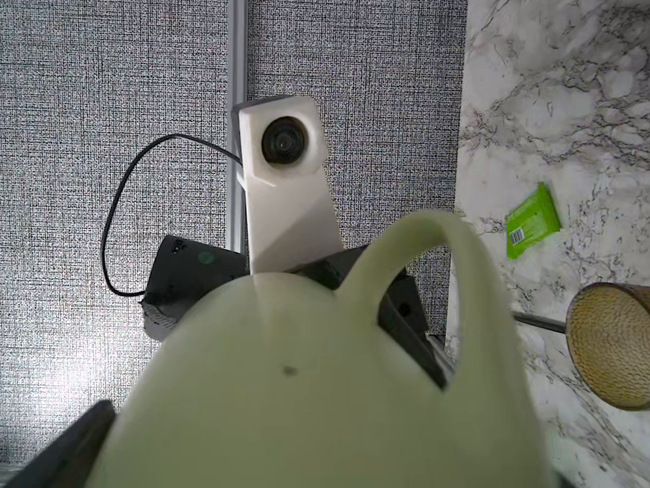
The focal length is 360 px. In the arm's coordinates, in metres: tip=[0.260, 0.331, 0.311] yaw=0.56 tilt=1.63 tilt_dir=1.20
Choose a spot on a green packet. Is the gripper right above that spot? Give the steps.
Green packet: pixel (533, 220)
Where the gripper would land: right of the image
Offset right in the image: about 0.197 m, after correcting for the viewing angle (in raw pixels, the point is left of the landing spot)
Offset up in the image: about 0.256 m
Image right, in the arm's axes = (cos(yaw), sin(yaw)) = (cos(0.56), sin(0.56)) = (0.847, 0.531)
Image up, in the arm's axes = (-sin(yaw), cos(yaw)) = (-0.531, 0.847)
Move = offset right * image right + offset up * image up = 0.197 * (0.847, 0.531) + 0.256 * (-0.531, 0.847) = (0.031, 0.321) m
Goal = tip + move = (0.260, 0.331) + (0.031, 0.321) = (0.291, 0.652) m
Length of the move = sqrt(0.031^2 + 0.321^2) = 0.322 m
Lined up (within 0.02 m)? 0.322 >= 0.02, so no
